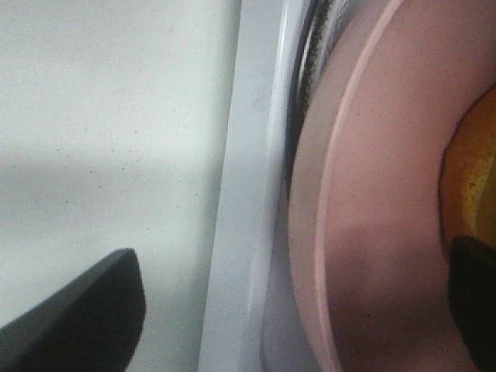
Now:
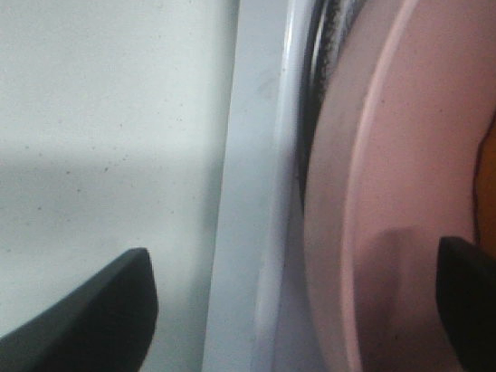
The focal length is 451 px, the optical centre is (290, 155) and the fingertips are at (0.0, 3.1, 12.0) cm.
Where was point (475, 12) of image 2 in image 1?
[441, 36]
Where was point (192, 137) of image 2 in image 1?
[196, 141]
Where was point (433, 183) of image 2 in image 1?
[401, 184]
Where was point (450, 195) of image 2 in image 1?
[417, 195]
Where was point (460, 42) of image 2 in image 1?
[424, 65]
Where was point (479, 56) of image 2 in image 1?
[444, 75]
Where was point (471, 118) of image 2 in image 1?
[435, 128]
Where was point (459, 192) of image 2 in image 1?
[425, 192]
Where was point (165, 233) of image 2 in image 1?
[170, 225]
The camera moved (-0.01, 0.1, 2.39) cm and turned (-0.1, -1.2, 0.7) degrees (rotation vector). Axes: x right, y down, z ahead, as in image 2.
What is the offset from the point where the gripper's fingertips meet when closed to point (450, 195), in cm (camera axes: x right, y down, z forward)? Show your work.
In image 1: (417, 195)
Lens distortion: small
Without the rotation = (417, 195) rotated by (0.1, 1.2, -0.7) degrees = (428, 193)
Shift in x = 428 - 450 = -22 px
Pixels from centre = 428 - 290 = 138 px
Depth = (focal length * move right - pixels from centre * move ahead) / shift = (451 * (-0.01) - 138 * 2.39) / (-22) = (-4.51 - 329.82) / (-22) = -334.33 / (-22) = 15.2 cm
Right of the camera = (x - centre x) * depth / focal length = (450 - 290) * 15.2 / 451 = 5.4 cm
Down from the camera = (y - centre y) * depth / focal length = (195 - 155) * 15.2 / 451 = 1.3 cm
Offset = (right, down, depth) - fingertips = (5.4, 1.3, 15.2) - (0.0, 3.1, 12.0) = (5.4, -1.8, 3.2) cm
Would closing now pinch that exact spot? no
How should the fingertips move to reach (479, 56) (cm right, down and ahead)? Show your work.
In image 1: (444, 75)
Lens distortion: small
Without the rotation = (444, 75) rotated by (0.1, 1.2, -0.7) degrees = (454, 72)
Shift in x = 454 - 479 = -25 px
Pixels from centre = 454 - 290 = 164 px
Depth = (focal length * move right - pixels from centre * move ahead) / shift = (451 * (-0.01) - 164 * 2.39) / (-25) = (-4.51 - 391.96) / (-25) = -396.47 / (-25) = 15.9 cm
Right of the camera = (x - centre x) * depth / focal length = (479 - 290) * 15.9 / 451 = 6.7 cm
Down from the camera = (y - centre y) * depth / focal length = (56 - 155) * 15.9 / 451 = -3.5 cm
Offset = (right, down, depth) - fingertips = (6.7, -3.5, 15.9) - (0.0, 3.1, 12.0) = (6.7, -6.6, 3.9) cm
Would closing now pinch that exact spot? no
